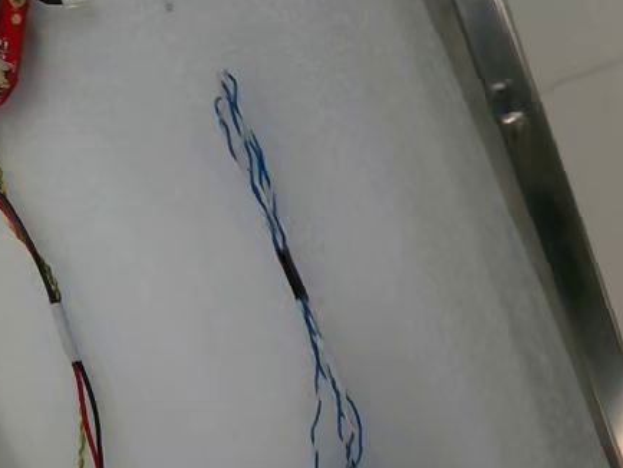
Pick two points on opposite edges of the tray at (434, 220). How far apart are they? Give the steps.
Physical span ≈ 17.8 cm
Opposite edges: (64, 296), (556, 151)
Apparent span = √((556 − 64)² + (296 − 151)²) = 513 px
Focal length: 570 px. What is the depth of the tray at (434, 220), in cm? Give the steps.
Distance = focal length × physical span / apparent span = 570 × 17.8 / 513 = 19.8 cm
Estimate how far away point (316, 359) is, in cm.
20.4
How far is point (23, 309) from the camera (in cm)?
22.6
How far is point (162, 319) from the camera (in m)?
0.214
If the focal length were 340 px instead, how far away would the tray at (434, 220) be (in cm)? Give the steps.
Distance = focal length × physical span / apparent span = 340 × 17.8 / 513 = 11.8 cm
